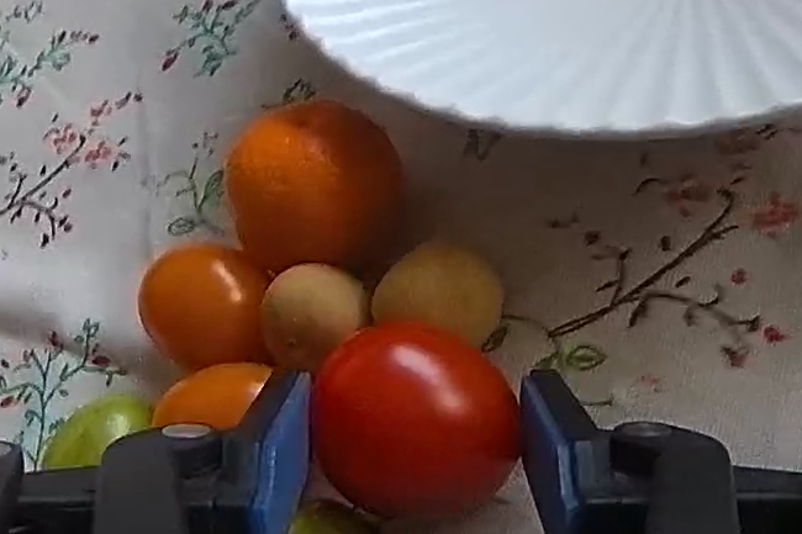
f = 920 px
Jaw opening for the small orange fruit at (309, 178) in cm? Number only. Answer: 4.0
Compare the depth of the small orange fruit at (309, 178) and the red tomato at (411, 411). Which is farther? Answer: small orange fruit
